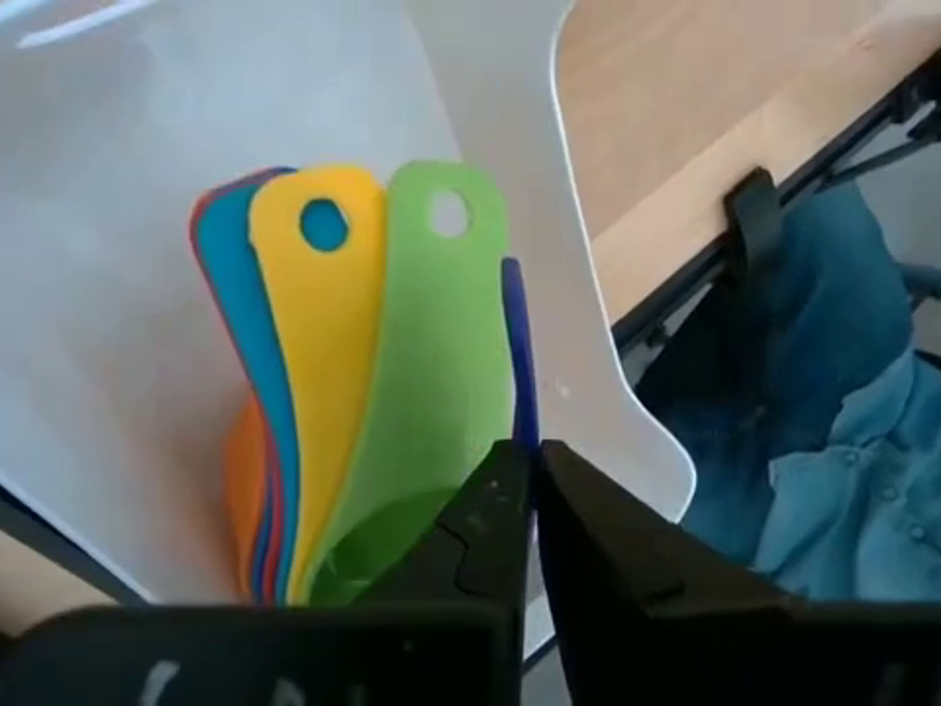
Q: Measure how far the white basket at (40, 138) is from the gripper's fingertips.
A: About 145 millimetres.
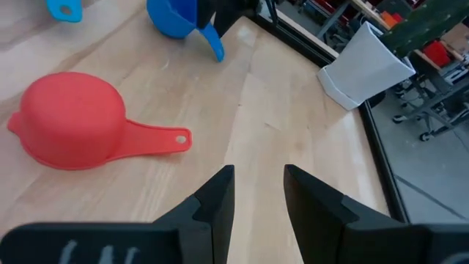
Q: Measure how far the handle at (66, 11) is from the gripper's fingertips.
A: About 270 millimetres.
